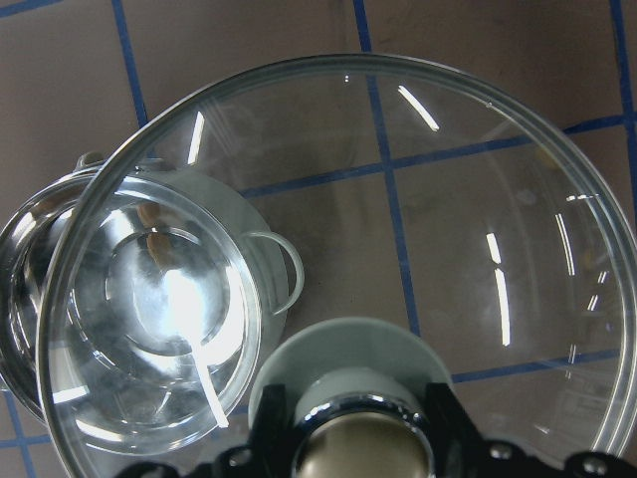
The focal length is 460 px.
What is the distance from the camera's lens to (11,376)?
39.5 centimetres

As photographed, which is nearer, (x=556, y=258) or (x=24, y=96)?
(x=556, y=258)

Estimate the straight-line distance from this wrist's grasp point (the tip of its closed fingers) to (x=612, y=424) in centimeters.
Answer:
11.8

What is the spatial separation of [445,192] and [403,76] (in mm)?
294

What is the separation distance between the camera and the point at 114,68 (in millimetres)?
479

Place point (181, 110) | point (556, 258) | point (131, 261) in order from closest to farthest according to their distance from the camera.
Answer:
point (181, 110) → point (131, 261) → point (556, 258)

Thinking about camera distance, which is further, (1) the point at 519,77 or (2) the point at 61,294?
(1) the point at 519,77

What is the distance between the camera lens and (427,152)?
0.459 m

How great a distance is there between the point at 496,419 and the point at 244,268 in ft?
0.972

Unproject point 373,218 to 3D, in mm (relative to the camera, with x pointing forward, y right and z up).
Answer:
(474, 51, 18)

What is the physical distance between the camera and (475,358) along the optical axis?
48.2cm

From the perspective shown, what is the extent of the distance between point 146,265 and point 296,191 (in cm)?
16.7

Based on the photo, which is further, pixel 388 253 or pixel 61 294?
pixel 388 253

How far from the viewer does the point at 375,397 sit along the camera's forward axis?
133 millimetres

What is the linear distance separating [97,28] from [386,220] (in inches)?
14.17

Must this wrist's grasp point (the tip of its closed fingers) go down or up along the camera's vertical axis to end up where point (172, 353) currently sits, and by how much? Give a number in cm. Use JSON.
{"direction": "down", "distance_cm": 3.9}

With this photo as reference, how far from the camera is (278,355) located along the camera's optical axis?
155 millimetres

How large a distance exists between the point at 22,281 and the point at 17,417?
257 mm

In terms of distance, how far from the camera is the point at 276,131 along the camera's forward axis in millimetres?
447

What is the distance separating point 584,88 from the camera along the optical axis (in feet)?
1.460

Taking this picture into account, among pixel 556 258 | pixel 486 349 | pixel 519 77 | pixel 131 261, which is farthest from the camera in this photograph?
pixel 486 349

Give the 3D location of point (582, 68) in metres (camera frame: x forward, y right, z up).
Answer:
(0.443, 0.250, 0.162)

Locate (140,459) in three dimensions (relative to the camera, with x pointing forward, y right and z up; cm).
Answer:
(34.3, -13.8, -16.8)

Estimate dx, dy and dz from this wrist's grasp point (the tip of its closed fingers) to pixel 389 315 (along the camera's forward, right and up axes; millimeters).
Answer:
(328, 58, -24)

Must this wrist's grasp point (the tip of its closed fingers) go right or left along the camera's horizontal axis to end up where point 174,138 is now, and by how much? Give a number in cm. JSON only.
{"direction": "left", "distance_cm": 7.1}

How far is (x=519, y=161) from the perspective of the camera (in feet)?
1.418

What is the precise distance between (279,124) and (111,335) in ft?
0.782
